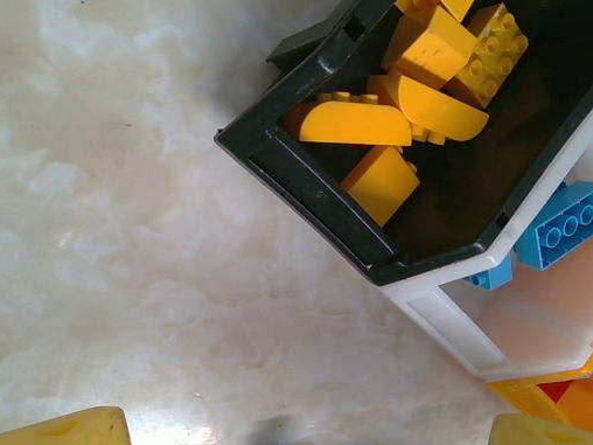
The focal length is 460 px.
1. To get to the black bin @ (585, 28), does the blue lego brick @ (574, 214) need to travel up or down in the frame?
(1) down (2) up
2
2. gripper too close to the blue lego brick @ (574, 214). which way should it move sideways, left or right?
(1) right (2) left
2
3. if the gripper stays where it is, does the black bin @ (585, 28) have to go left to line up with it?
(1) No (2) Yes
2
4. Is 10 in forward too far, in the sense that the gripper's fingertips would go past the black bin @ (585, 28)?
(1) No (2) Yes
2
